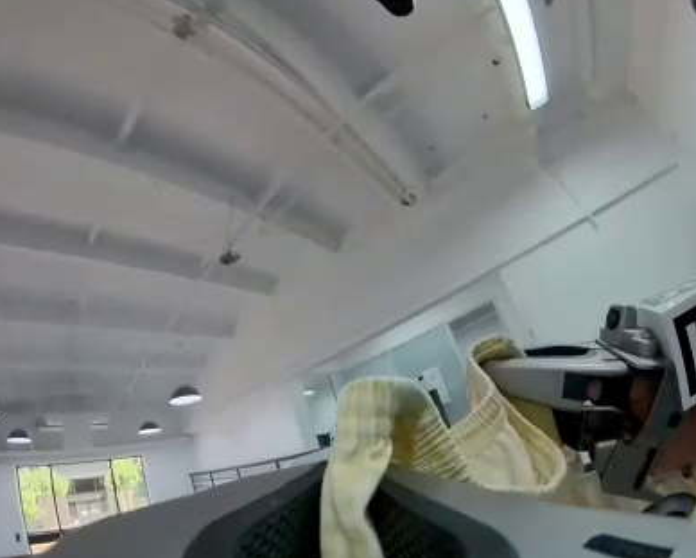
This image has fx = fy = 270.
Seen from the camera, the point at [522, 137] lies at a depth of 9ft.
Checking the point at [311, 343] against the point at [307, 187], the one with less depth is the point at [307, 187].
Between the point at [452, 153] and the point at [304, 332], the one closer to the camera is the point at [452, 153].
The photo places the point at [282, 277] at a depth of 15ft.
